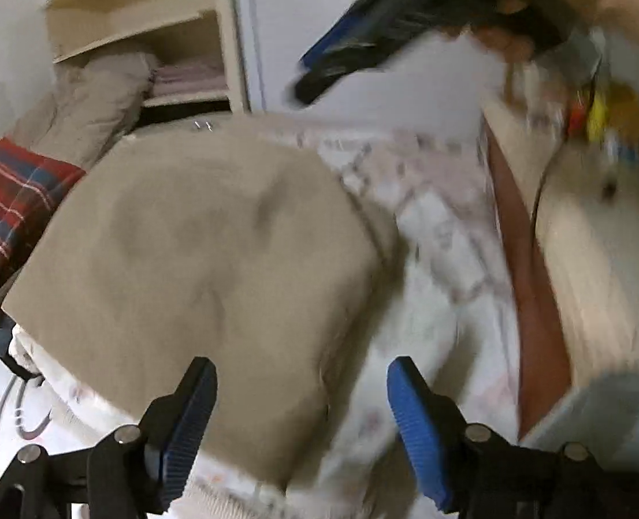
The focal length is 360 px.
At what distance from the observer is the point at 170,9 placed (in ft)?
3.134

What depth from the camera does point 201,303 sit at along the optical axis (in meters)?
0.201

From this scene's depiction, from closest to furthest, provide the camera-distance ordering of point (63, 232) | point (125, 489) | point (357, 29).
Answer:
point (125, 489)
point (357, 29)
point (63, 232)

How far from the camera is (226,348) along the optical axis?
7.16 inches

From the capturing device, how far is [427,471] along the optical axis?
74mm

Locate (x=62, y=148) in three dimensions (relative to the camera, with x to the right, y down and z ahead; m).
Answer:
(-0.687, -0.309, 0.744)

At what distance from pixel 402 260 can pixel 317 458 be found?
0.583 feet

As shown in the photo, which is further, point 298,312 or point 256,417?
point 298,312

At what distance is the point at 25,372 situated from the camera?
0.303 meters

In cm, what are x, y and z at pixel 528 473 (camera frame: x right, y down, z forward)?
(4.8, 4.7, 5.8)

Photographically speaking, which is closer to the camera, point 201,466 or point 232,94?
point 201,466

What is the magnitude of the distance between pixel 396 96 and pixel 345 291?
0.735 meters

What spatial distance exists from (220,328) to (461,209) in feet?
1.566

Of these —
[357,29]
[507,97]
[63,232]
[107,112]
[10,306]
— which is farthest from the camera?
[107,112]

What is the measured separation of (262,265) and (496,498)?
197 millimetres

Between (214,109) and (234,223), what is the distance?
2.837 ft

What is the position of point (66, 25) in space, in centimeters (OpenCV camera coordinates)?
(-90.9, -88.2, 84.0)

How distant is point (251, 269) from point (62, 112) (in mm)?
1076

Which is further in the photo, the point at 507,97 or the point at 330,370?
the point at 507,97

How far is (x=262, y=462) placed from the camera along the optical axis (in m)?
0.137

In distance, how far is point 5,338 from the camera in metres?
0.271

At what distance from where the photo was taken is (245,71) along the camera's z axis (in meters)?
0.821

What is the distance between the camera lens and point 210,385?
0.343 ft
